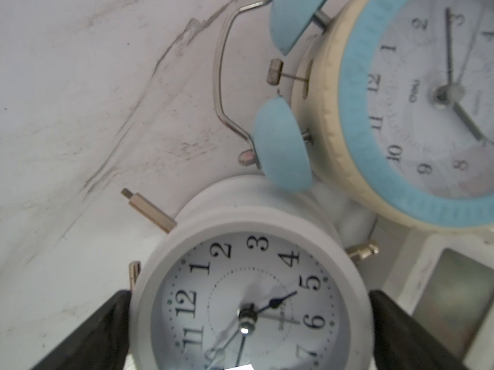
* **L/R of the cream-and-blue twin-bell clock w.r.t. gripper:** Right.
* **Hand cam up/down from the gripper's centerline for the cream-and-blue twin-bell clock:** Up.
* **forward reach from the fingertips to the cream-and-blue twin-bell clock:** 2.0cm.
